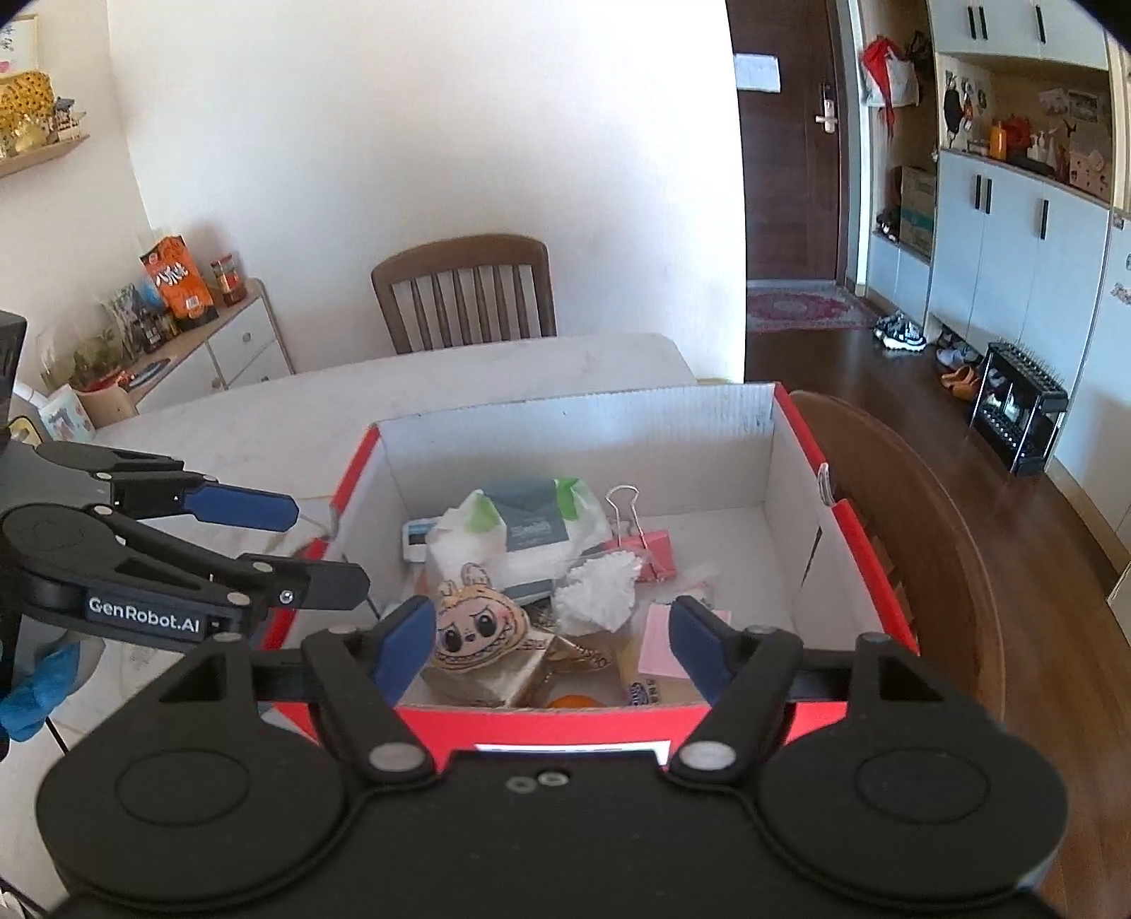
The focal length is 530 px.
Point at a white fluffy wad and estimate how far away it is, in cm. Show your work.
Pixel: (594, 591)
Edges: (551, 598), (635, 588)
Apparent size = √((635 − 551)² + (598 − 588)²) = 85 px
True size ≈ 4.7 cm
Depth = focal length × true size / apparent size = 530 × 4.7 / 85 = 29.3 cm
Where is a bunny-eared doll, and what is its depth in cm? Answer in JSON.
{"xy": [478, 626], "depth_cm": 25.3}
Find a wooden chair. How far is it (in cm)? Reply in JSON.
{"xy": [464, 294], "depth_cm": 125.0}
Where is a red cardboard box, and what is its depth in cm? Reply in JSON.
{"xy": [871, 568], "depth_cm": 19.6}
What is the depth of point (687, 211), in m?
1.131
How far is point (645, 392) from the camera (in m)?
0.332
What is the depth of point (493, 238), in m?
1.116
